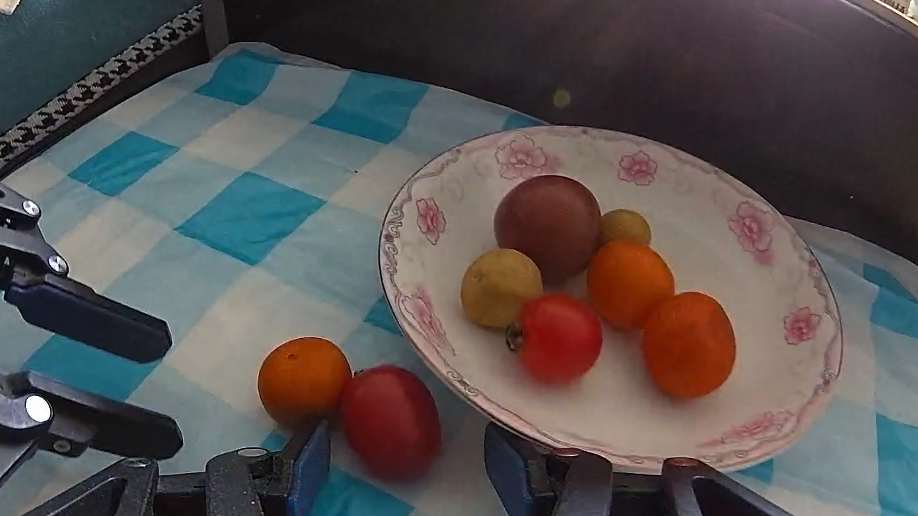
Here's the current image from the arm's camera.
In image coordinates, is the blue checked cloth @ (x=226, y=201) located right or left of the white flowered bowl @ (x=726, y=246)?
left
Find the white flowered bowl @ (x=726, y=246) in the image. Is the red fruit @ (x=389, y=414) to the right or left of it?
left
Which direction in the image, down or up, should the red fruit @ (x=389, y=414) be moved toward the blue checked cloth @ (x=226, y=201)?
up
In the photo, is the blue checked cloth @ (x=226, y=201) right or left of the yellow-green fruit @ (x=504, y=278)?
left
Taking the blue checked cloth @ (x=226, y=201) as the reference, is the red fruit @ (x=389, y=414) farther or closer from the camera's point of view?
closer
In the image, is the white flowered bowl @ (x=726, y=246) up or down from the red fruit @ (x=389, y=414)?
up
